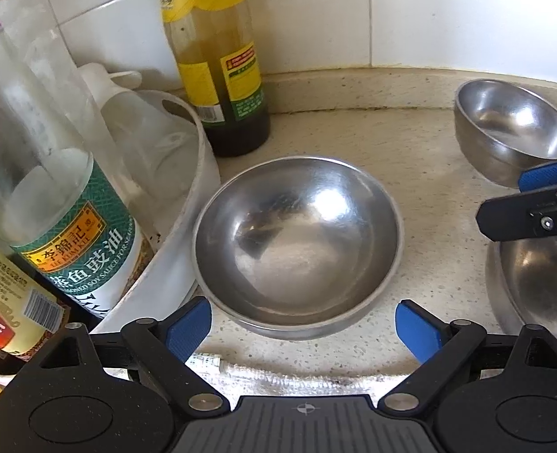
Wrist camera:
distance from the steel bowl located at (x=298, y=242) to the spot at pixel (x=310, y=286)?
A. 51 mm B. 97 mm C. 27 mm
C
In three-dimensional space, how far apart are the spot at pixel (x=186, y=186) and the spot at pixel (x=507, y=73)?
A. 332 mm B. 615 mm
A
Could you estimate how far the spot at pixel (x=310, y=286) is from the camera?
A. 101 mm B. 296 mm C. 173 mm D. 505 mm
C
